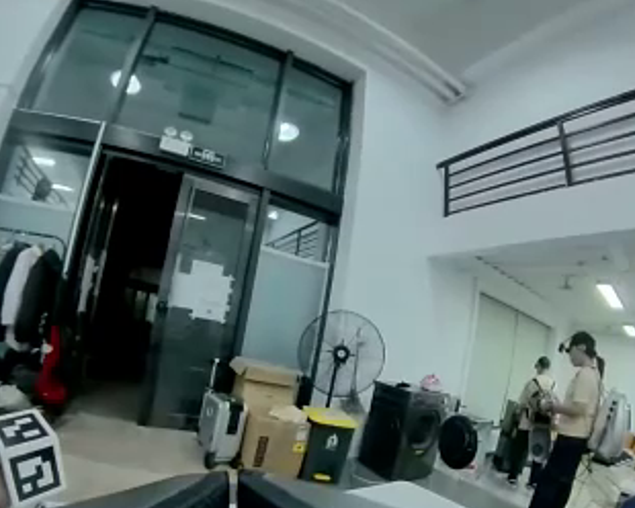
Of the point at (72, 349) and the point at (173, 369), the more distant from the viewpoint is the point at (173, 369).
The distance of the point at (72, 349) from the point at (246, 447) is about 1.6 m.
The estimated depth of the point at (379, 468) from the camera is 2.5 m.
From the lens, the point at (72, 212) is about 2.2 m away.
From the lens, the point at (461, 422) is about 2.5 m away.
